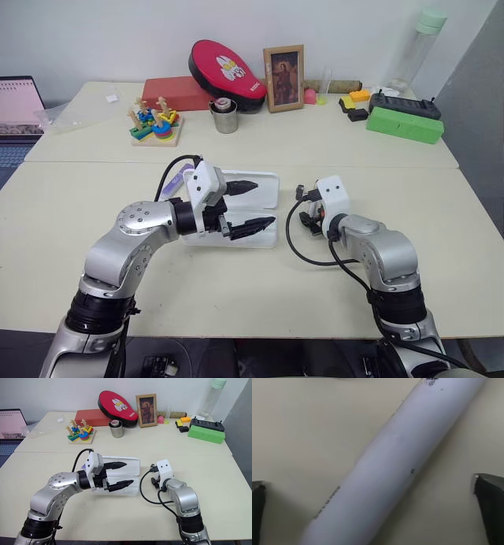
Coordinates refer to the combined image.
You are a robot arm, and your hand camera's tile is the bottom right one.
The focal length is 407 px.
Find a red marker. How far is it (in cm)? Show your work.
Pixel: (406, 437)
Endpoints: (391, 419), (434, 451)
Apparent size = √((434 - 391)² + (451 - 419)²) = 54 px
Real size ≈ 1.3 cm
Distance from the camera = focal length × real size / apparent size = 407 × 1.3 / 54 = 9.8 cm
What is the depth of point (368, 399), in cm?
10.9
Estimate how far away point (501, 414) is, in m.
0.108
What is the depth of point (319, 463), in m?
0.103
